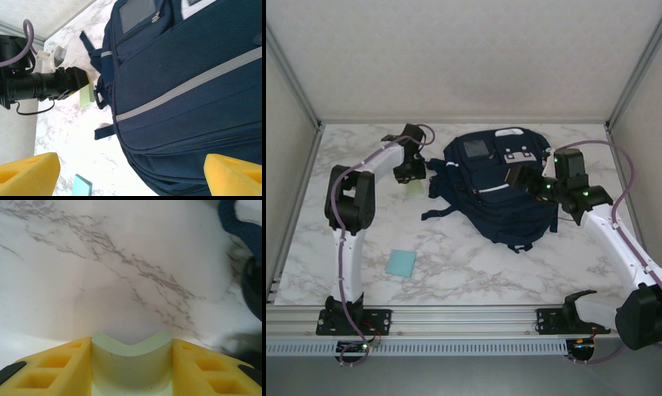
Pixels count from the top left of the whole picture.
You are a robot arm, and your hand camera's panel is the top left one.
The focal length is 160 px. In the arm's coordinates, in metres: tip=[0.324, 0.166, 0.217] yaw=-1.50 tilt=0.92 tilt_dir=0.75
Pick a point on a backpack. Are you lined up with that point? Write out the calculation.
Backpack: pixel (184, 81)
Where the gripper would land if lowered straight down: (187, 147)
Gap right in the picture ≈ -0.001 m
Gap up in the picture ≈ 0.069 m
Picture right, in the arm's axes = (cos(yaw), sin(yaw)) = (cos(-1.50), sin(-1.50)) = (0.071, -0.997)
Picture up, in the arm's axes = (-sin(yaw), cos(yaw)) = (0.997, 0.071)
Move = gap right * picture right + gap up * picture up = -0.001 * (0.071, -0.997) + 0.069 * (0.997, 0.071) = (0.069, 0.006) m
Target = tip + move = (0.324, 0.166) + (0.069, 0.006) = (0.393, 0.172) m
Distance to move = sqrt(0.069^2 + 0.006^2) = 0.069 m
Lined up (within 0.02 m)? 0.069 >= 0.02, so no
